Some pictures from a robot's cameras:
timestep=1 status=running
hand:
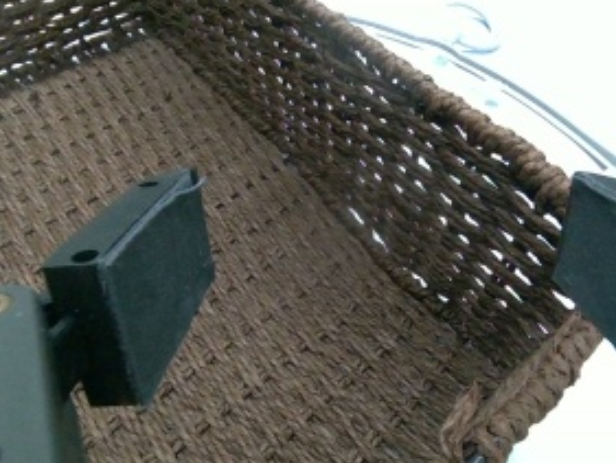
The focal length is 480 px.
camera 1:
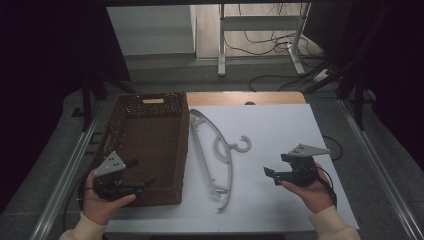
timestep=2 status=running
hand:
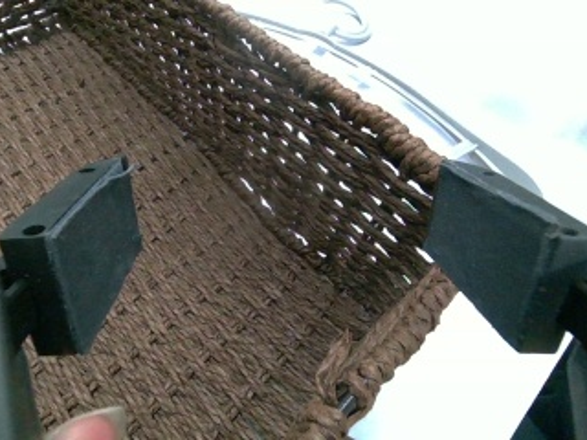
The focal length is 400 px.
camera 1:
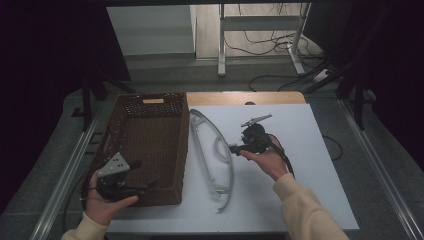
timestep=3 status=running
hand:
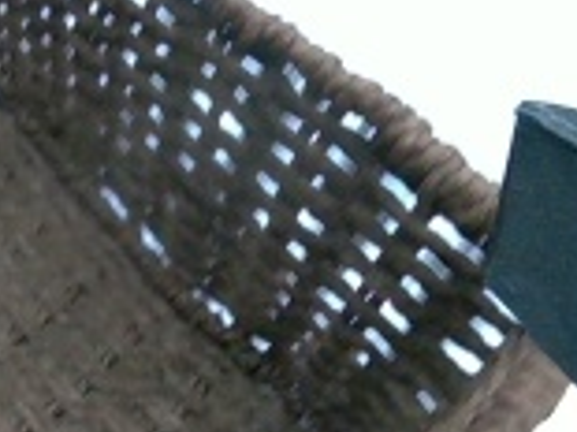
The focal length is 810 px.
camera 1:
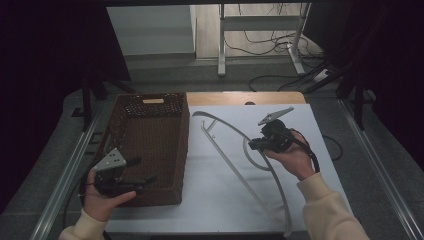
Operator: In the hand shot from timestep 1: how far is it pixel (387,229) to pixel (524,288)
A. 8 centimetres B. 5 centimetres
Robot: A
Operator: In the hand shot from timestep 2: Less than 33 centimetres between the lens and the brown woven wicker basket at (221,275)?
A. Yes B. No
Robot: A
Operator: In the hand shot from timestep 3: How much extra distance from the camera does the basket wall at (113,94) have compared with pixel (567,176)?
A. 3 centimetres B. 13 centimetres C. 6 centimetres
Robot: B
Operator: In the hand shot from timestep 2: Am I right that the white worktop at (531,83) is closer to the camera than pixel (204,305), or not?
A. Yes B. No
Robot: B
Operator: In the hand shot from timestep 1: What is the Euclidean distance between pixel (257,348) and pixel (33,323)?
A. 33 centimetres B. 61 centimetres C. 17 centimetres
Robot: C
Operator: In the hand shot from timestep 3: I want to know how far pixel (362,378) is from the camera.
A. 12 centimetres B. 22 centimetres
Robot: B
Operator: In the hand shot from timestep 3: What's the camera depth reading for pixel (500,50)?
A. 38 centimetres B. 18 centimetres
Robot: A
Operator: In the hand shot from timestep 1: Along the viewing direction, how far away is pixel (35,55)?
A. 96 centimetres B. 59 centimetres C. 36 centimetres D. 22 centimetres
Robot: C
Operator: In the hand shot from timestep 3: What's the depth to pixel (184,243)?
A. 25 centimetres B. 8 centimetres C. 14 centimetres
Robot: A
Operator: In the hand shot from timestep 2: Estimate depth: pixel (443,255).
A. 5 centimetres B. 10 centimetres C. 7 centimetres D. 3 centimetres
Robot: B
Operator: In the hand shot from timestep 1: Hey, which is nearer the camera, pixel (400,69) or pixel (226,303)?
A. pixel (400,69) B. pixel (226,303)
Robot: A
